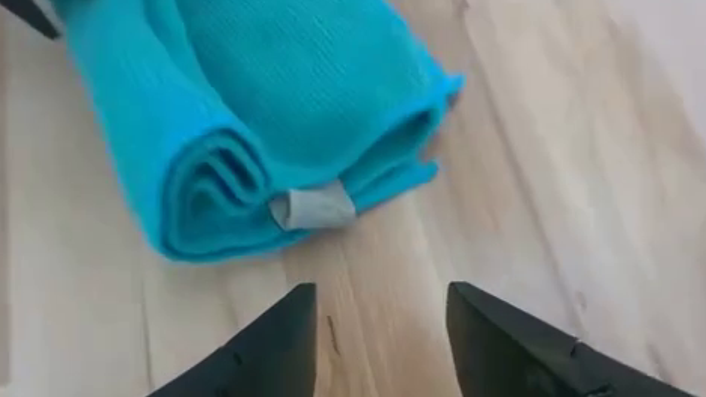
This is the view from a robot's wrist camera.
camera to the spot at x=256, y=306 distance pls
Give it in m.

The camera sees the spot at x=256, y=306 at a depth of 0.149 m.

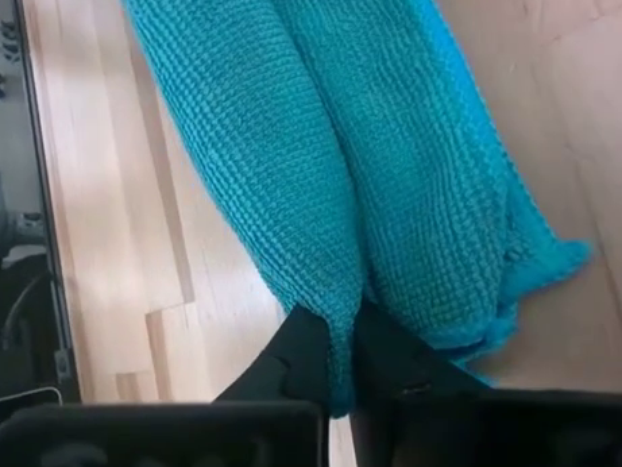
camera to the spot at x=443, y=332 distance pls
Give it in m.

The camera sees the spot at x=443, y=332 at a depth of 0.100 m.

